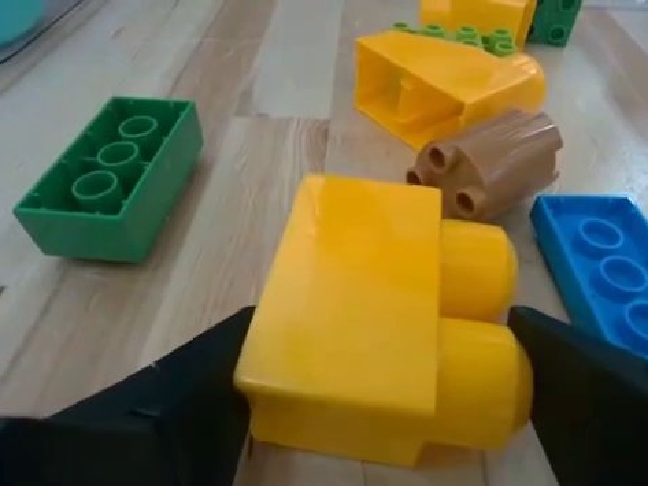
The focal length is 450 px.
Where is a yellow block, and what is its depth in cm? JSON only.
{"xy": [374, 329], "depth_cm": 8.9}
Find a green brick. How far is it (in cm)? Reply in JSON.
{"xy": [114, 178], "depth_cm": 13.5}
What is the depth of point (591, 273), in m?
0.127
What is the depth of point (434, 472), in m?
0.101
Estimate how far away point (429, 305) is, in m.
0.093
